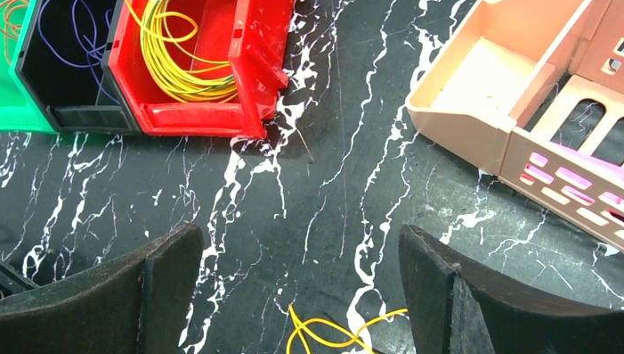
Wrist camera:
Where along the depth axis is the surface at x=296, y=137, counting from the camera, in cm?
31.7 centimetres

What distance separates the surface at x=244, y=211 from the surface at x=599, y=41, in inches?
10.3 inches

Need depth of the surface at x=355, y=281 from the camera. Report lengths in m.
0.271 metres

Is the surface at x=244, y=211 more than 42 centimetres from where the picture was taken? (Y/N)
N

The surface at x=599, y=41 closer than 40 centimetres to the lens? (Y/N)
Y

